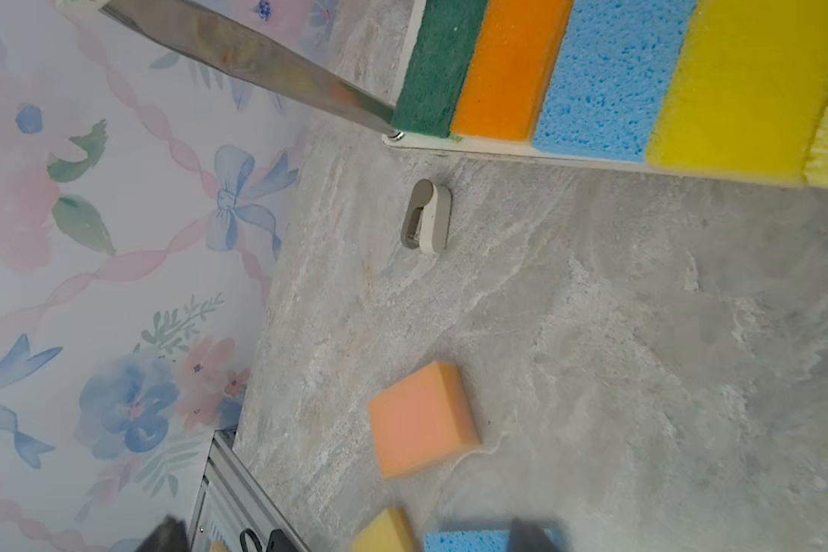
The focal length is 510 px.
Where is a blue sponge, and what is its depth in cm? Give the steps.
Position in the image: (633, 10)
Edge pixels: (569, 20), (678, 57)
Size in pixels = √((678 − 569)² + (57 − 20)²) = 115 px
True size ≈ 7.4 cm
Depth = focal length × true size ÷ size in pixels = 510 × 7.4 ÷ 115 = 32.8 cm
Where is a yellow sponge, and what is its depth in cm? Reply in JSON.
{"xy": [386, 551], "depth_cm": 47.3}
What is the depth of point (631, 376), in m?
0.352
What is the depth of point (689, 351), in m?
0.327
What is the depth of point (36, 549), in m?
0.683
